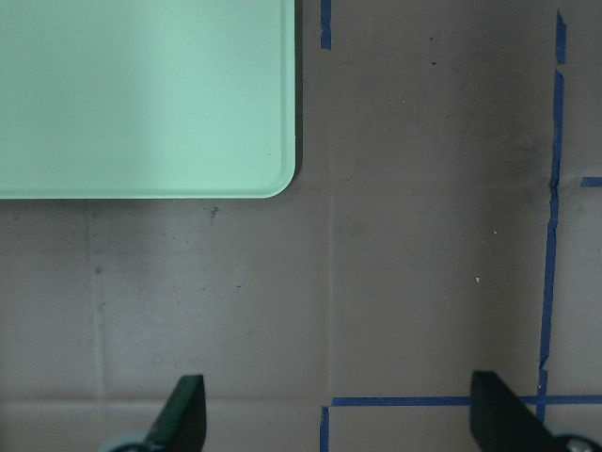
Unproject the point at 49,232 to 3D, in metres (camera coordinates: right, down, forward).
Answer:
(-0.260, 0.005, 0.448)

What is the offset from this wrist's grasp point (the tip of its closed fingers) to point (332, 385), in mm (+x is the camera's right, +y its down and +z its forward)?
(20, 111, 307)

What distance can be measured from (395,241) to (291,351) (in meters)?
0.160

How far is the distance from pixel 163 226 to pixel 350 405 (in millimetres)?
274

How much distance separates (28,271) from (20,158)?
0.116 m

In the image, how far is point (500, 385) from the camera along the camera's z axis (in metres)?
0.132

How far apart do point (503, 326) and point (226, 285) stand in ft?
0.968

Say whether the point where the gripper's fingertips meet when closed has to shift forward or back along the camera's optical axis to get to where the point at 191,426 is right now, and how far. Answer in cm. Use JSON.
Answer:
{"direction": "back", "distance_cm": 3.1}

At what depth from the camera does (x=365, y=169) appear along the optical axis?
1.453 feet

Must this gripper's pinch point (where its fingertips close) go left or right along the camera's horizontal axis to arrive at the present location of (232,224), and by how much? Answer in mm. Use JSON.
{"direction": "left", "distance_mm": 83}

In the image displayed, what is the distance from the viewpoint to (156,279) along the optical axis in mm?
454

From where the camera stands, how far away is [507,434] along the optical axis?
11.9 cm

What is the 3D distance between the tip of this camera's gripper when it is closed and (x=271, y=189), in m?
0.301

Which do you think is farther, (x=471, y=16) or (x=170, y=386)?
(x=170, y=386)

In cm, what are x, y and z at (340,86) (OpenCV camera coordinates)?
(3.8, -14.1, 43.4)

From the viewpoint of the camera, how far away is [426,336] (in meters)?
0.462

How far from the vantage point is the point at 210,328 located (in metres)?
0.460

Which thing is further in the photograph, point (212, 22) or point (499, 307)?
point (499, 307)

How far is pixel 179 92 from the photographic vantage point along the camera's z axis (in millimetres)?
433

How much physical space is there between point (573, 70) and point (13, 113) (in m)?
0.558

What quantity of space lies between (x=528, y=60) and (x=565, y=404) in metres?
0.363

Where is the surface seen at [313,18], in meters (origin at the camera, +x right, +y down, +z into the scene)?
(0.011, -0.205, 0.427)

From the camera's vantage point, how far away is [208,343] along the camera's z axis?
1.514 ft

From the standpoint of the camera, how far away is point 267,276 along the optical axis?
45.4cm
